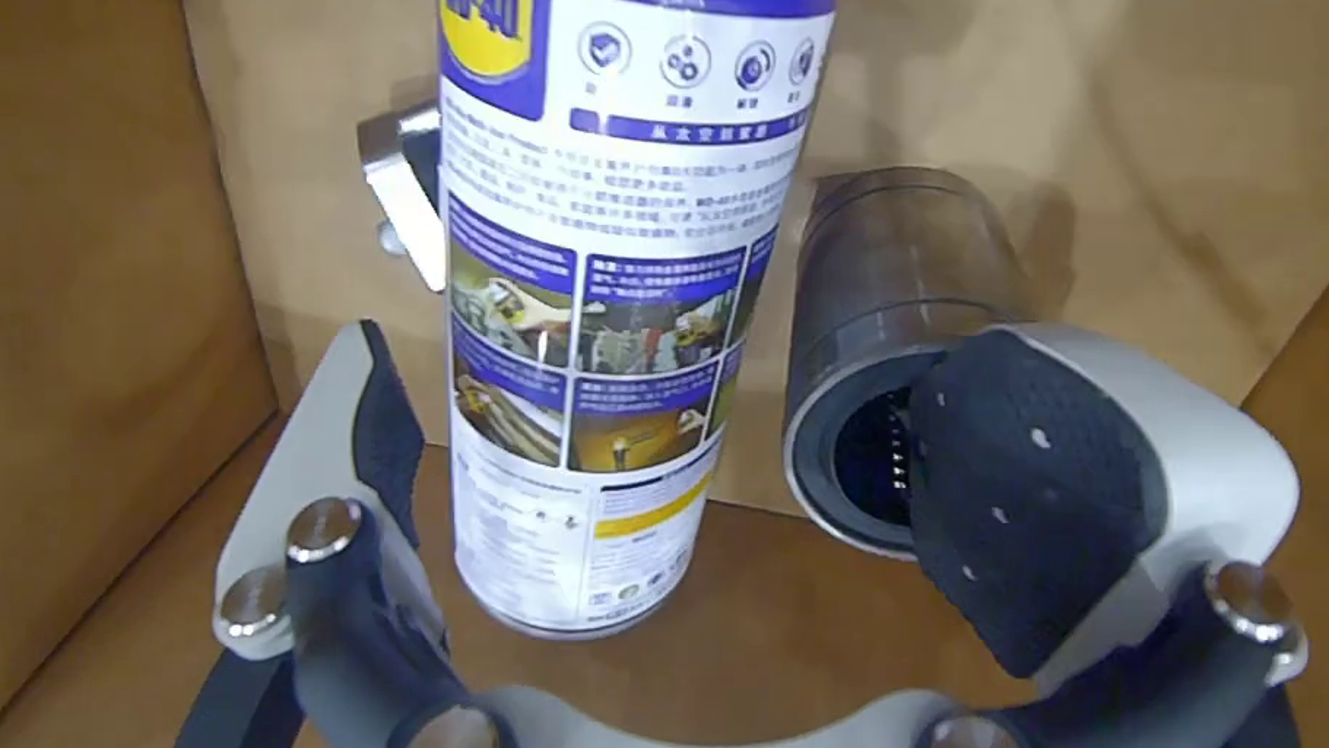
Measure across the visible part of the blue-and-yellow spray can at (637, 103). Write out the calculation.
Physical span ≈ 5.8 cm
Opposite edges: (439, 94), (812, 111)
Apparent span = √((812 − 439)² + (111 − 94)²) = 373 px
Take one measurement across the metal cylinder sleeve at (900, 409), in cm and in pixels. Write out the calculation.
Physical span ≈ 8.1 cm
Opposite edges: (885, 555), (927, 170)
Apparent span = √((927 − 885)² + (555 − 170)²) = 387 px
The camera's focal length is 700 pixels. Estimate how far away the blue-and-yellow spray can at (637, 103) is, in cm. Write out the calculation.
Distance = focal length × physical span / apparent span = 700 × 5.8 / 373 = 10.9 cm
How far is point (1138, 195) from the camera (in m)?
0.159
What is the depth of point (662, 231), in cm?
10.6
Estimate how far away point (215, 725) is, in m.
0.069
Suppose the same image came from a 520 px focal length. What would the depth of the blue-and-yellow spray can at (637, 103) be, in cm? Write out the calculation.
Distance = focal length × physical span / apparent span = 520 × 5.8 / 373 = 8.1 cm
